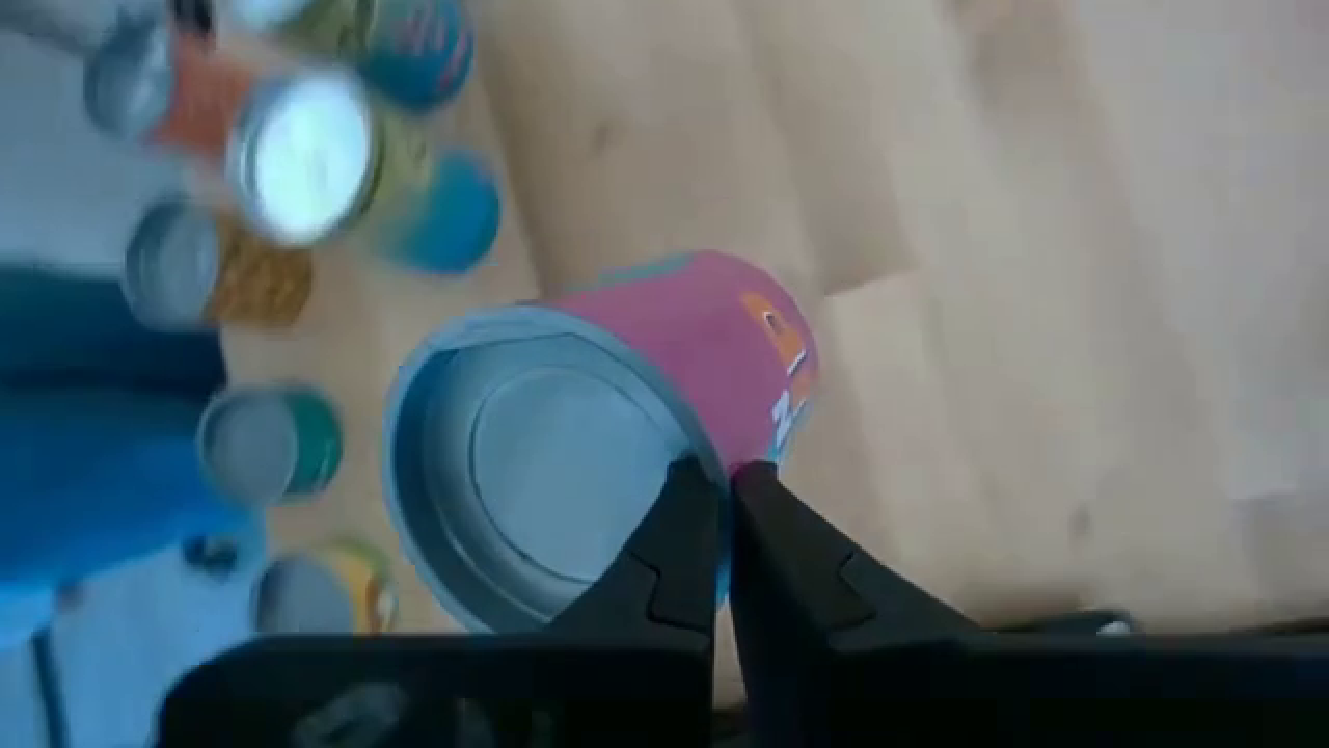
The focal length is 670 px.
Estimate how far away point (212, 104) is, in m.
0.343
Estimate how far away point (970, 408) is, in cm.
31.8
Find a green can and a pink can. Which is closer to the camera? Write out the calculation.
Green can: at (270, 426), depth: about 34.7 cm
Pink can: at (561, 393), depth: about 11.6 cm
Depths: 11.6 < 34.7
Closer: pink can
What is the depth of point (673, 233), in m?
0.359
